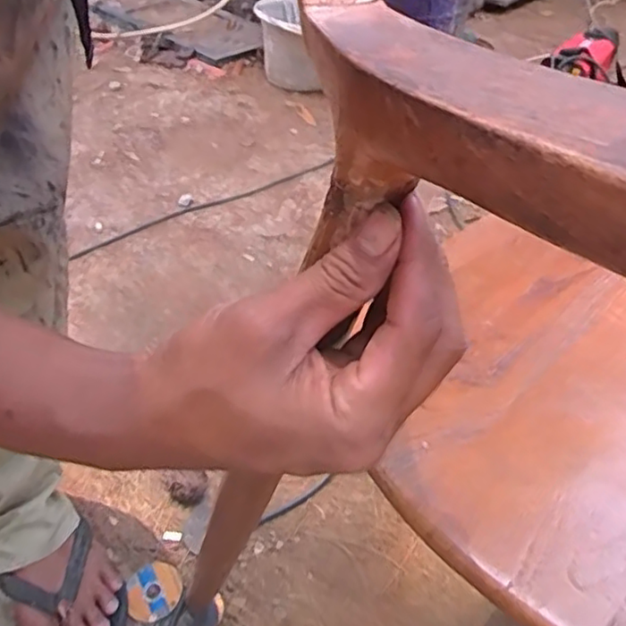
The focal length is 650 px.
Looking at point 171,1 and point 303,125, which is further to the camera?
point 171,1

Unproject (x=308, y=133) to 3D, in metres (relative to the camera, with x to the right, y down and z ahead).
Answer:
(-0.013, -0.465, 1.663)

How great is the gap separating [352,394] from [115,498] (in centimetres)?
71.1

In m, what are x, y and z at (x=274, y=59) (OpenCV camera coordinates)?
(-0.111, -0.735, 1.850)

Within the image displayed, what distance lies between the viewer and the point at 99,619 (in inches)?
27.75

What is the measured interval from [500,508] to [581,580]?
0.047 m

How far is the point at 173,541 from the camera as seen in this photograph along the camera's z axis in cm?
79.8

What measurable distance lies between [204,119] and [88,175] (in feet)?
1.304

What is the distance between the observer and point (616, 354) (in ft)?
1.446

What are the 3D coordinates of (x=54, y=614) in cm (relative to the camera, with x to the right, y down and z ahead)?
(-26.9, 31.3, 69.2)

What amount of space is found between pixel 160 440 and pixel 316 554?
598mm

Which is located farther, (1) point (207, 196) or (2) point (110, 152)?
(2) point (110, 152)

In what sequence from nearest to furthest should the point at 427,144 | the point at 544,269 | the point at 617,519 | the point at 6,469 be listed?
the point at 427,144
the point at 617,519
the point at 544,269
the point at 6,469

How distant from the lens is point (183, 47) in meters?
2.065

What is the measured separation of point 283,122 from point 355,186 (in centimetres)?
156.7

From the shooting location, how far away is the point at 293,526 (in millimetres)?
821

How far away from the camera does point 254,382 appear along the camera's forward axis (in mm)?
225

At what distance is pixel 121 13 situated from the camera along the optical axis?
2.366 metres

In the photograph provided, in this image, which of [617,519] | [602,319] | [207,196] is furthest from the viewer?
[207,196]

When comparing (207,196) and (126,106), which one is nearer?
(207,196)

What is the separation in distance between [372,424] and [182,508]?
26.58 inches

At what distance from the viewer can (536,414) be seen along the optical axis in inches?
15.36

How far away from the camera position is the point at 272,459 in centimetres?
23.4
